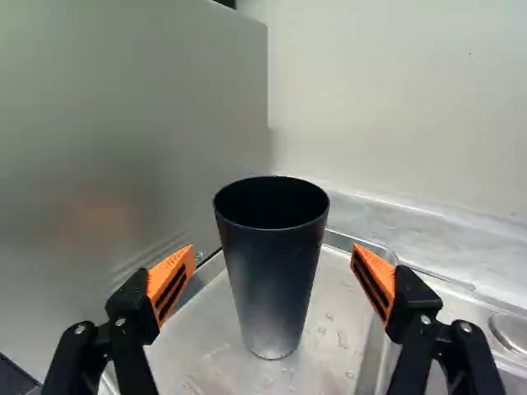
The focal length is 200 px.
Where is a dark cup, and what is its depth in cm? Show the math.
Location: (272, 217)
Edge pixels: (265, 176), (300, 335)
Span in the image = √((300 - 265)² + (335 - 176)²) = 163 px
Real span ≈ 16.1 cm
Distance from the camera = focal length · real span / span in the image = 200 · 16.1 / 163 = 19.8 cm
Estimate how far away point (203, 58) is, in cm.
19.8
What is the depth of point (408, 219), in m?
0.303
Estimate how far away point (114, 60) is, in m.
0.140
